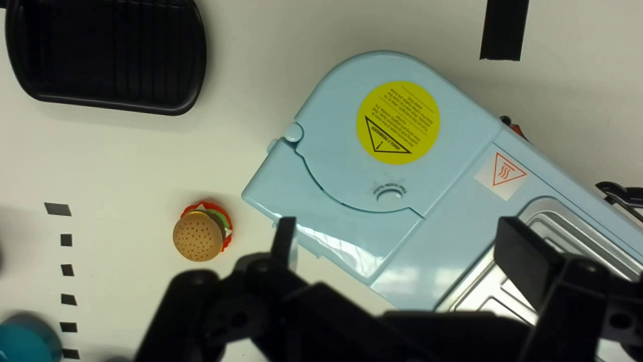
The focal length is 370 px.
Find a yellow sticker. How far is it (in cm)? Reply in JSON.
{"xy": [398, 114], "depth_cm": 29.2}
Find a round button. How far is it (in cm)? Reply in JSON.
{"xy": [389, 196], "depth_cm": 30.5}
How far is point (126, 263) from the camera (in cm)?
57.1
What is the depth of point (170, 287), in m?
0.105
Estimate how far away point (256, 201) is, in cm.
31.5
